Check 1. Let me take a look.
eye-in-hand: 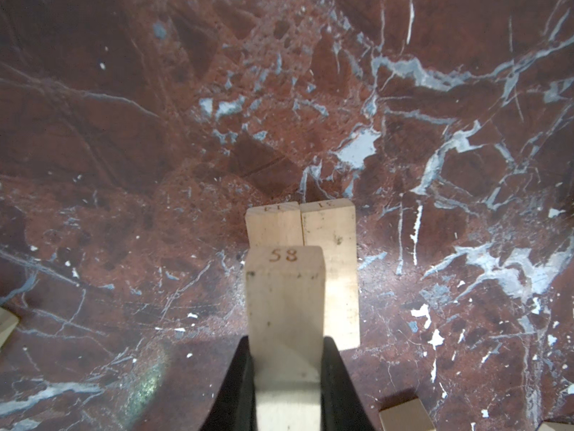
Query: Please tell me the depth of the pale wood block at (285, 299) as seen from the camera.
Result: 0.074 m
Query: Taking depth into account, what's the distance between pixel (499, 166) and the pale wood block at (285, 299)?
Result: 0.129 m
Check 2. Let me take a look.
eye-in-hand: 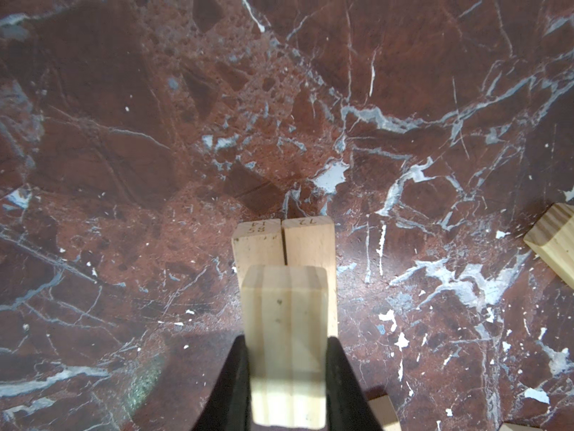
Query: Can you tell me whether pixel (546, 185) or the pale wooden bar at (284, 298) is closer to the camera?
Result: the pale wooden bar at (284, 298)
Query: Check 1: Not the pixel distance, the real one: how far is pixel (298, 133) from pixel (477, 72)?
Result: 0.087 m
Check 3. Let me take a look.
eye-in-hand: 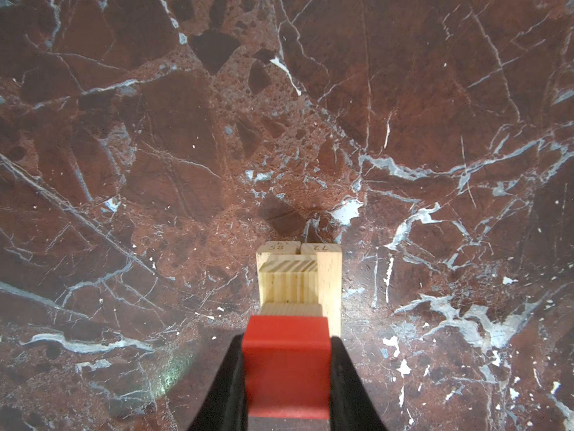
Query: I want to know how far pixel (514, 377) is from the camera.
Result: 0.174 m
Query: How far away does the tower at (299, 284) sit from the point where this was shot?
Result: 0.117 m
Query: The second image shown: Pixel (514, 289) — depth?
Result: 0.165 m
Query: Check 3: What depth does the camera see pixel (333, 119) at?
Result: 0.155 m
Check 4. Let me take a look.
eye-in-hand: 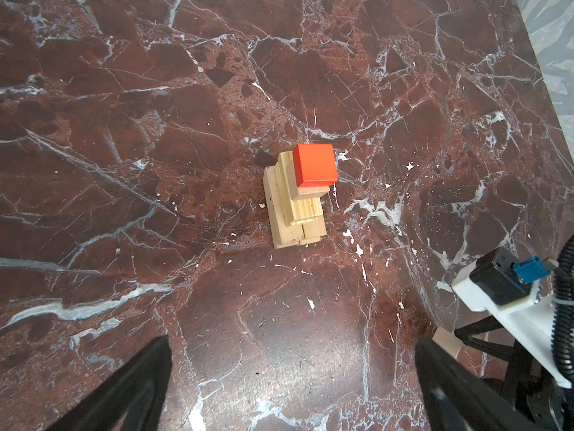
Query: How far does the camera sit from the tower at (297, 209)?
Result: 0.216 m
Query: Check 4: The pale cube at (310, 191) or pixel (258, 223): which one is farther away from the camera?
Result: pixel (258, 223)
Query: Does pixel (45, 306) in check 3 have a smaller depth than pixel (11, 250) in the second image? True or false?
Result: false
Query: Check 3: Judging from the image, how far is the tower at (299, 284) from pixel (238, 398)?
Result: 0.053 m
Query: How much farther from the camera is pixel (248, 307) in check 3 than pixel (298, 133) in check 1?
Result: 0.078 m
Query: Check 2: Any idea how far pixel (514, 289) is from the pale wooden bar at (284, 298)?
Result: 0.184 m
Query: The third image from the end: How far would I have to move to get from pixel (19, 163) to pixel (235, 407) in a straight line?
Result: 0.164 m
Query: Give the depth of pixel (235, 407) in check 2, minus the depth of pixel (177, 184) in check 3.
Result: -0.109 m
